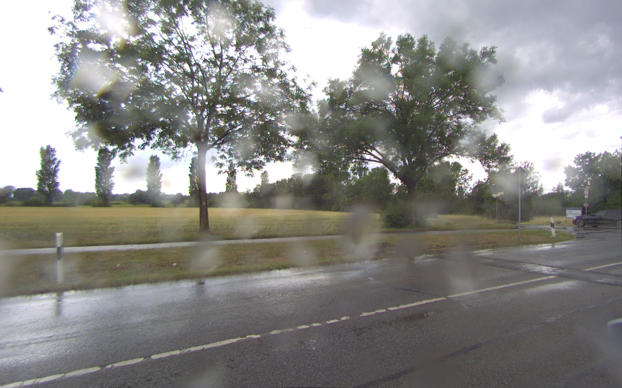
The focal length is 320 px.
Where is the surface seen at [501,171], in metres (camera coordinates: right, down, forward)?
(33.30, -4.22, 56.44)

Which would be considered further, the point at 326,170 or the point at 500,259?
the point at 326,170

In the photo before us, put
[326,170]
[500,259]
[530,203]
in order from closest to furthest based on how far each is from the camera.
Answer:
[500,259], [326,170], [530,203]

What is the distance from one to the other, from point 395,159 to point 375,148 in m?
1.93

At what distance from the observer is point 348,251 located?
1056 centimetres

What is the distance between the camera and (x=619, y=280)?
19.8ft

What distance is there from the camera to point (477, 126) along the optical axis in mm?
22015

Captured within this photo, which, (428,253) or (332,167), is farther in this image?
(332,167)

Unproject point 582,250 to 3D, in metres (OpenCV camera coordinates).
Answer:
(8.59, 1.67, 10.18)

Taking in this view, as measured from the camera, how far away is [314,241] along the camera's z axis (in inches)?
487

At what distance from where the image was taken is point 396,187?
76.4 metres

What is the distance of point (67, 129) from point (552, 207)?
6981 centimetres

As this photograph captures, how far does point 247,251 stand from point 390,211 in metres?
13.5

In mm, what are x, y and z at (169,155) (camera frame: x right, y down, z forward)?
(-8783, -2419, 19466)

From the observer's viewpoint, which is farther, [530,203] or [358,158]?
[530,203]

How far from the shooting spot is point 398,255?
9.46 m

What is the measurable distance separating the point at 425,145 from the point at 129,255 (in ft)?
66.9

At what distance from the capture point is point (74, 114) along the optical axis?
12.0 m

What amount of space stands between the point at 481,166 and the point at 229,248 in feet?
68.3

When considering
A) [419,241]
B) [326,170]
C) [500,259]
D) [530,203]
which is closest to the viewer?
[500,259]

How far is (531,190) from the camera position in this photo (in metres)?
56.2

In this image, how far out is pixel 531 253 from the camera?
976cm

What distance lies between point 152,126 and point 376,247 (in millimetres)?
9153
